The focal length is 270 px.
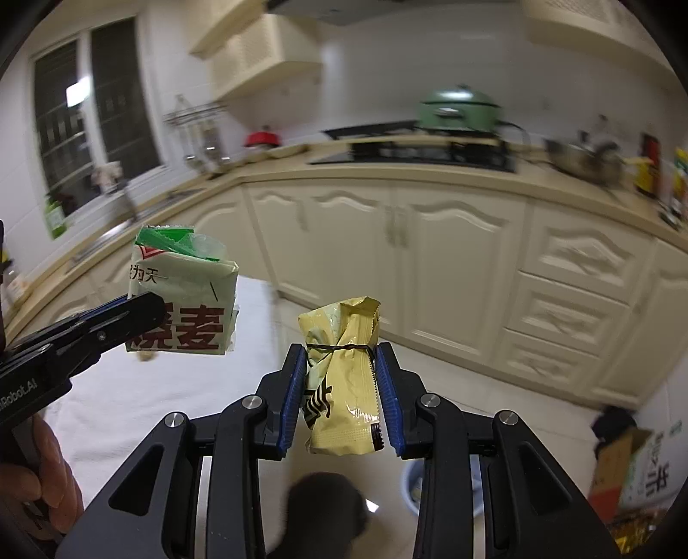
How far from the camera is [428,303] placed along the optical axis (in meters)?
0.96

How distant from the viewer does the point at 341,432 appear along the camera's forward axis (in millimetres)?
89

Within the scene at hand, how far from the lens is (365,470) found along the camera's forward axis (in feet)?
2.50

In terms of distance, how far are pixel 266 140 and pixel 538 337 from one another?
1873 millimetres

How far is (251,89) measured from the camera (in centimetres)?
136.7

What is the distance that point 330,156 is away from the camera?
110.0 cm

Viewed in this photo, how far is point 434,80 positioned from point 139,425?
1.50m

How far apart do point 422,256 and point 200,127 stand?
1.66 m

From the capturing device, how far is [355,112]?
1256mm

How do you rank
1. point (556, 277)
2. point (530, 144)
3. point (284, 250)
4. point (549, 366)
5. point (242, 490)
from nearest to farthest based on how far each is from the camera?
point (242, 490) → point (556, 277) → point (549, 366) → point (530, 144) → point (284, 250)

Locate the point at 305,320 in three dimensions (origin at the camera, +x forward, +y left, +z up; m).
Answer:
(0.127, 0.016, -0.018)

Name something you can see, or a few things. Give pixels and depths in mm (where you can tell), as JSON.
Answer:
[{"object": "crumpled yellow snack packet", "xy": [344, 383], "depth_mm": 100}, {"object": "cardboard box", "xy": [619, 473]}]

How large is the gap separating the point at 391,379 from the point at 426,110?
2.787ft

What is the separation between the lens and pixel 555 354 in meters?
0.68

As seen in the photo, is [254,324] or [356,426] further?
[254,324]

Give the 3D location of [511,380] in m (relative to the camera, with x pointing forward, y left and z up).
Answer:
(0.882, -0.725, -0.409)

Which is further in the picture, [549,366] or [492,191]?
[549,366]

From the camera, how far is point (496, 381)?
93.8cm
